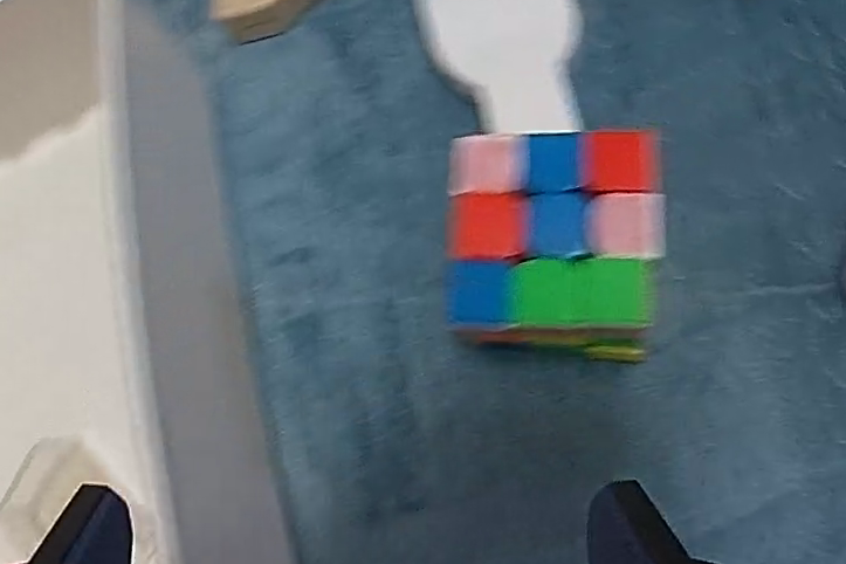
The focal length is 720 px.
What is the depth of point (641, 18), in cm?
24.4
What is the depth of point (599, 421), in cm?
22.5
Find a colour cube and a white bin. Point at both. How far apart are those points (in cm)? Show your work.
Colour cube: at (556, 221), depth ≈ 18.8 cm
White bin: at (2, 263), depth ≈ 33.0 cm
Offset in the image plane ≈ 23.1 cm
Depth offset = 33.0 - 18.8 = 14.2 cm
Straight-line distance = sqrt(offset in the image plane^2 + depth offset^2) = sqrt(23.1^2 + 14.2^2) = 27.1 cm
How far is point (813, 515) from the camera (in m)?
0.194
